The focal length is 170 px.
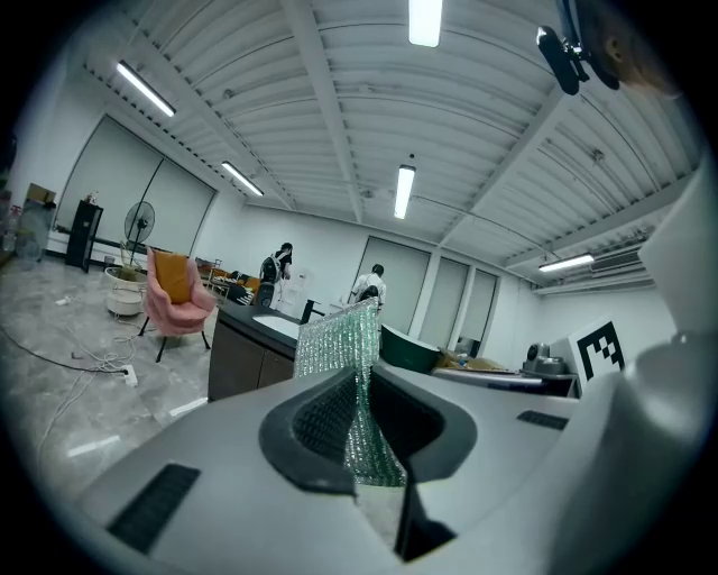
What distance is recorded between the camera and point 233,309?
2.949 feet

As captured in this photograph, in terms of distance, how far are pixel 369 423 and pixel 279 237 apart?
183.40 inches

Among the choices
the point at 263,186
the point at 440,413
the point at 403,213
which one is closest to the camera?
the point at 440,413

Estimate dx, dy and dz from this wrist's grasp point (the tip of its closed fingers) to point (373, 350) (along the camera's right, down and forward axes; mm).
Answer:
(2, -6, 8)

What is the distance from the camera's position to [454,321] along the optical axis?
3580mm

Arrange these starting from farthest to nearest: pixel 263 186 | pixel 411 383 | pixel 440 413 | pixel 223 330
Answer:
pixel 263 186, pixel 223 330, pixel 411 383, pixel 440 413

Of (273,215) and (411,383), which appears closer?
(411,383)

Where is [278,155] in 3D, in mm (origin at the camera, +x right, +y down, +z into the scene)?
(-1352, -2204, 2289)

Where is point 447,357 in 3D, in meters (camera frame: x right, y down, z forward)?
(1.598, 1.306, 2.732)

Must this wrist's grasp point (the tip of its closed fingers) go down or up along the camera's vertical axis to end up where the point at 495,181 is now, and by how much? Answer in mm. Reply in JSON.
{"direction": "up", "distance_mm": 1248}

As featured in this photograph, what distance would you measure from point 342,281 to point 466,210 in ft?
9.194

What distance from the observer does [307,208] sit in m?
3.970

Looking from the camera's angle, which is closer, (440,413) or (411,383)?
(440,413)

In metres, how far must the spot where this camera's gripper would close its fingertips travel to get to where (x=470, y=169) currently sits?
2.439

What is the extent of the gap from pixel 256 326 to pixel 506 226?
350.6cm

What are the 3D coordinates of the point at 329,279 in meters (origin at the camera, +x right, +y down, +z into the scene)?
(-0.686, -0.155, 3.886)

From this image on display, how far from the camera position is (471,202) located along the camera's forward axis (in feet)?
6.830

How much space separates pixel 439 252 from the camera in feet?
12.195

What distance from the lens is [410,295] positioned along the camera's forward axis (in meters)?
3.785

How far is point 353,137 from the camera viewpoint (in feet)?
5.569

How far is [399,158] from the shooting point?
1.848m

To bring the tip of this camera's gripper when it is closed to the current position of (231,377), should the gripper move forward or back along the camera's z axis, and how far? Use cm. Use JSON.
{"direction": "forward", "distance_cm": 65.7}

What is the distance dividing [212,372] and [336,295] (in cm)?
308.7

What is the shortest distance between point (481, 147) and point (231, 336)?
264.9cm

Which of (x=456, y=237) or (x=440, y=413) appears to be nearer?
(x=440, y=413)

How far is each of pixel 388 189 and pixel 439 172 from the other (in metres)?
0.726

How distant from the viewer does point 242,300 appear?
328.1 centimetres
